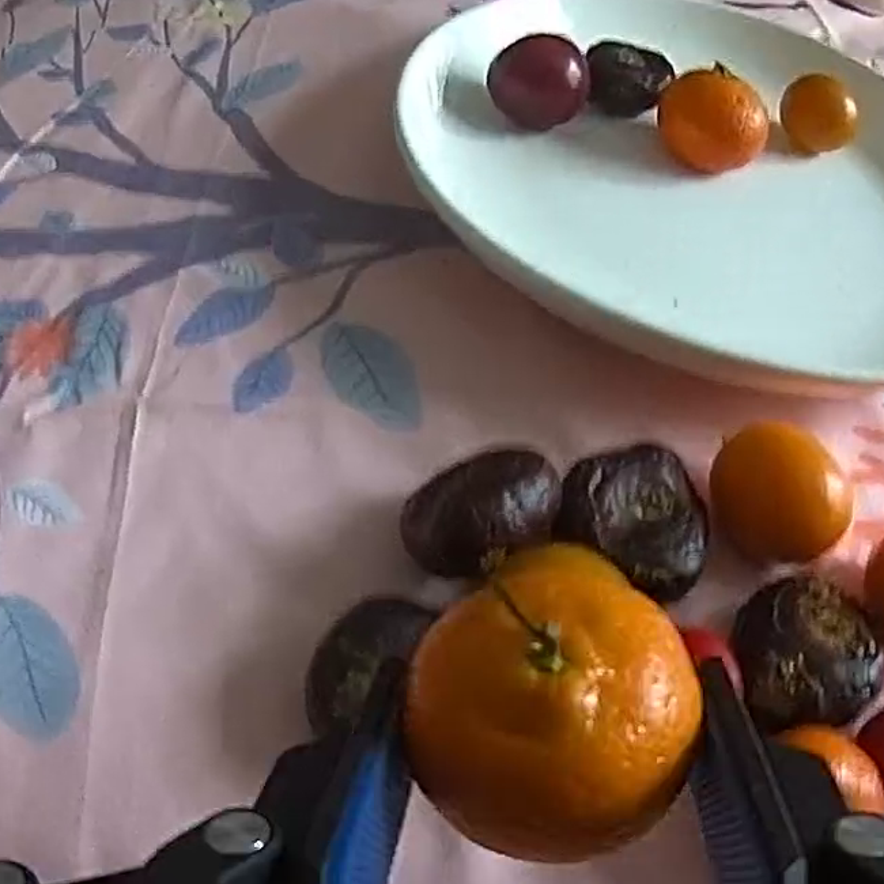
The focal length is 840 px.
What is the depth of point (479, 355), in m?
0.254
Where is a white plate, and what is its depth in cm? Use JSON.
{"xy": [869, 265], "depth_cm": 30.5}
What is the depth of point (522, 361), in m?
0.255
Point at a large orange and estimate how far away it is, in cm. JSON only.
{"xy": [551, 695], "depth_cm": 9.6}
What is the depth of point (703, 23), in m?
0.367
